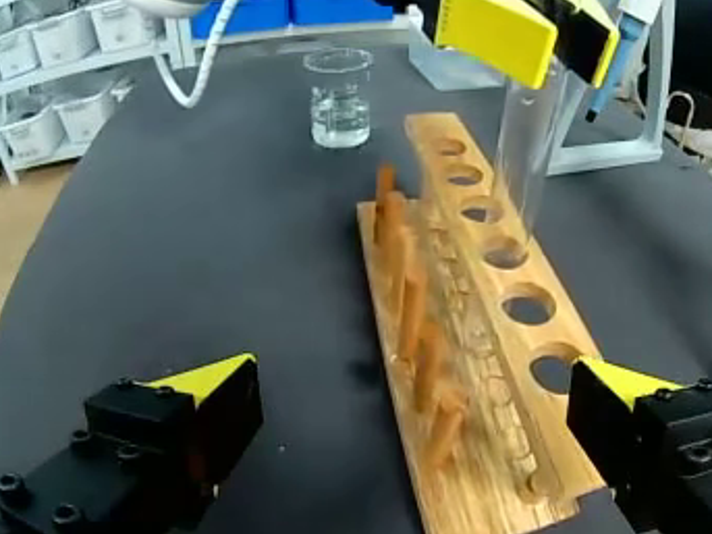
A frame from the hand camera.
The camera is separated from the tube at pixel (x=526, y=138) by 14 cm.
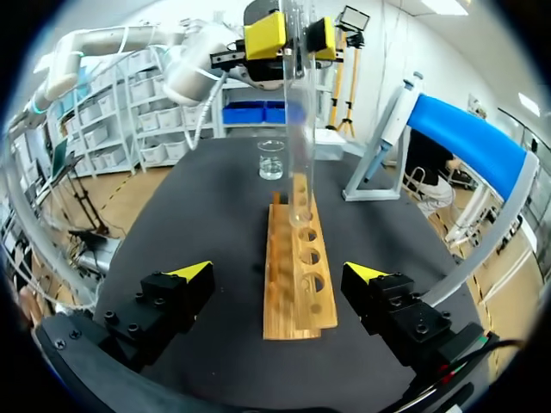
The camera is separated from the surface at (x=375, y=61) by 160 cm.
